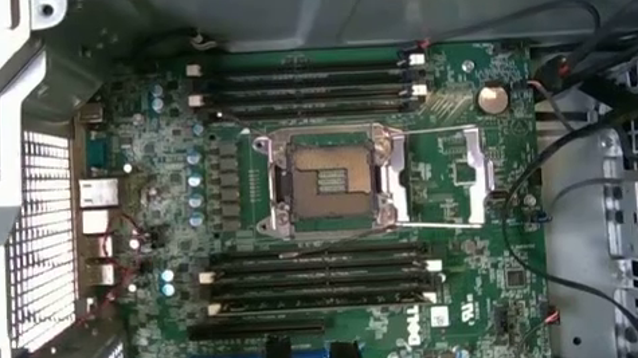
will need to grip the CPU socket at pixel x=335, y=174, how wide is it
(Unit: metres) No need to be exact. about 0.09 metres
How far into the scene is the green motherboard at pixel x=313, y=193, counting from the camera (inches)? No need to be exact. about 14 inches
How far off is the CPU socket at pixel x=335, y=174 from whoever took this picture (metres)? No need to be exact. about 0.36 metres
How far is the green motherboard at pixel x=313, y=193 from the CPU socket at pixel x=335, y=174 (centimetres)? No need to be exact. about 2 centimetres
